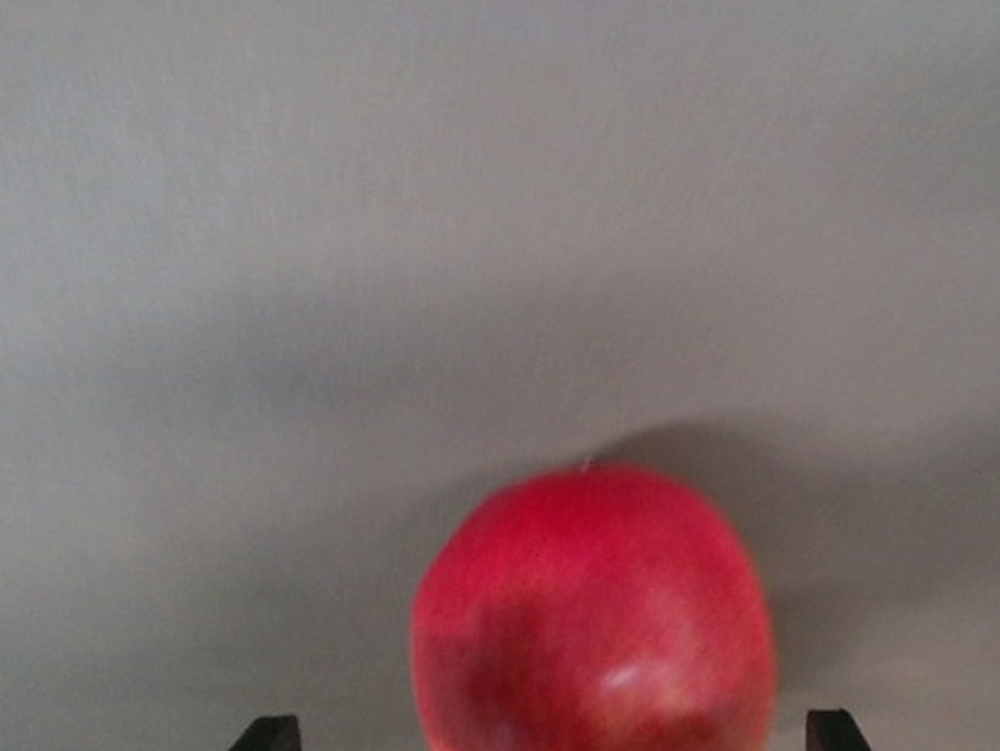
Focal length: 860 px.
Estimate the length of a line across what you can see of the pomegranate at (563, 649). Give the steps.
Actual size: about 7.9 cm
Endpoints: (418, 590), (767, 732)
Apparent size = sqrt((767 - 418)^2 + (732 - 590)^2) = 377 px
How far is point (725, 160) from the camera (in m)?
0.190
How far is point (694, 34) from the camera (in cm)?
18.3
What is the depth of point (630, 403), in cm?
20.9
